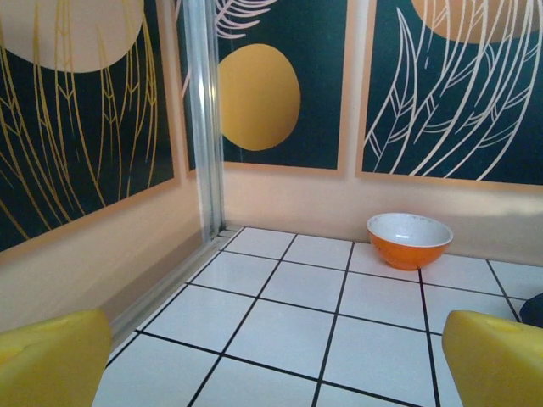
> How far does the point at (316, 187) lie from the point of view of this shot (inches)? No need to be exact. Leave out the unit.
24
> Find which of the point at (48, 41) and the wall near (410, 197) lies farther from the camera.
wall near (410, 197)
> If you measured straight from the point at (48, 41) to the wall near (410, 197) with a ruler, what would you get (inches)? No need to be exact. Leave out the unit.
21
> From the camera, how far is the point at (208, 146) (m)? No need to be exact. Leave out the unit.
0.61
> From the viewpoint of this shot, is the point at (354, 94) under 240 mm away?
no
